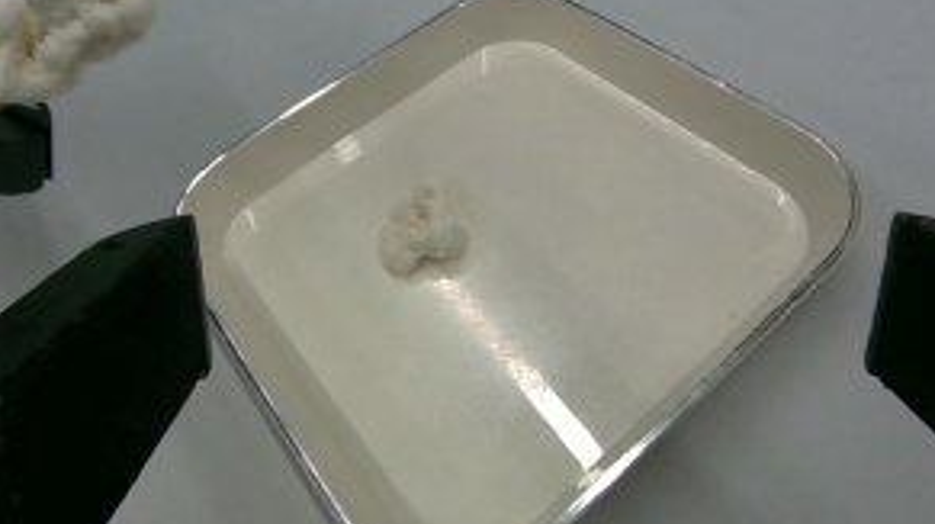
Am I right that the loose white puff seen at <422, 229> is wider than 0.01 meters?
yes
